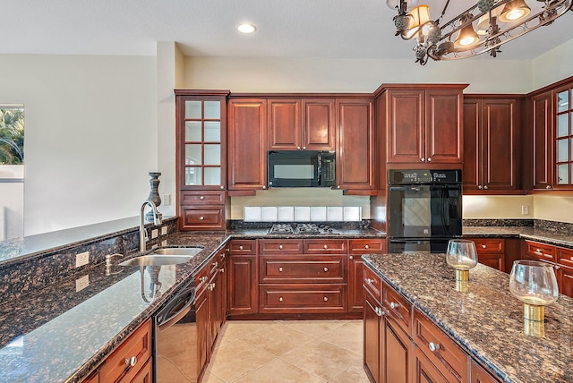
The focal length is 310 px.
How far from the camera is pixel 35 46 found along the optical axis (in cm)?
342

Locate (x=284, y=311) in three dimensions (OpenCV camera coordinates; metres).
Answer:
(-0.02, 1.24, 3.19)

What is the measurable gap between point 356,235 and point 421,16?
206 centimetres

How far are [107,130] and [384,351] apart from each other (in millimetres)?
3694

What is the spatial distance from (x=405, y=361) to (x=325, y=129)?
2.49 metres

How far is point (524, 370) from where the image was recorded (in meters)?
0.78

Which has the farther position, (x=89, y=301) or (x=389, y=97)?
(x=389, y=97)

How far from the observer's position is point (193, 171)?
3387mm

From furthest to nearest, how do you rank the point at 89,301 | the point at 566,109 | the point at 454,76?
the point at 454,76, the point at 566,109, the point at 89,301

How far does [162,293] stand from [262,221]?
228 centimetres

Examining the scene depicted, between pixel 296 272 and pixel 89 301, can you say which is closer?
pixel 89 301

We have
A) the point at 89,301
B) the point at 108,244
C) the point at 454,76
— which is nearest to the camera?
the point at 89,301

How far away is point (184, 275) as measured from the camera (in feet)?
5.65

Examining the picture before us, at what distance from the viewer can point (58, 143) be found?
364 cm

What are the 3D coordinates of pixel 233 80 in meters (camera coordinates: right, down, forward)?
(-0.65, -1.34, 3.75)

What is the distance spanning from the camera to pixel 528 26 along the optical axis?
316 cm

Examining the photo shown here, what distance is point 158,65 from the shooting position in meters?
3.36

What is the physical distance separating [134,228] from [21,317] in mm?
1220

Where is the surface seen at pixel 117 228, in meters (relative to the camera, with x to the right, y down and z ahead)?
(-1.26, 0.28, 2.30)

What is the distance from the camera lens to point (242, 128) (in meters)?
3.43

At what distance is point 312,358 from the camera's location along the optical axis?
253 cm

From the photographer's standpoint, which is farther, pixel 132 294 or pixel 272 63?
pixel 272 63

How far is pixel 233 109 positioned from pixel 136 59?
1.40 metres
